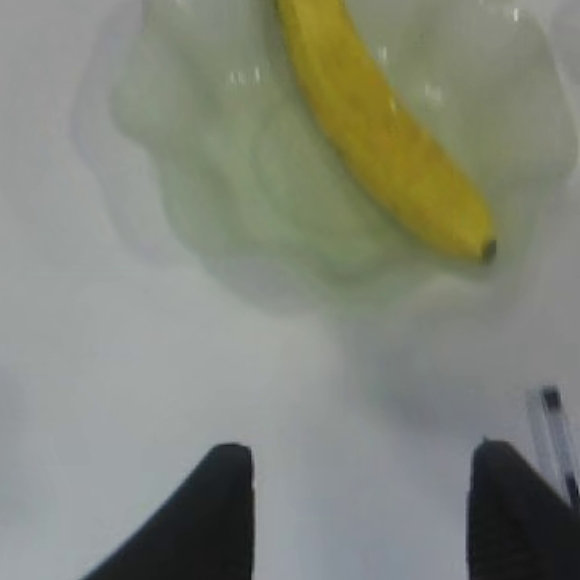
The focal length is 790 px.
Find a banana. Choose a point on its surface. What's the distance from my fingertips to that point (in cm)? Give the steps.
Where the fingertips would meet: pixel (362, 500), depth ~ 12.0 cm
Banana: pixel (389, 152), depth ~ 39.2 cm
Forward = object depth - fingertip depth = 39.2 - 12.0 = 27.2 cm
Right of the fingertips ~ 1.8 cm
Down from the fingertips ~ -10.1 cm
Straight-line distance = sqrt(forward**2 + right**2 + down**2) = sqrt(27.2**2 + 1.8**2 + (-10.1)**2) = 29.1 cm
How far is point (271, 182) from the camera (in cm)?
41.7
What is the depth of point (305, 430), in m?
0.364
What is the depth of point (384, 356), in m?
0.384
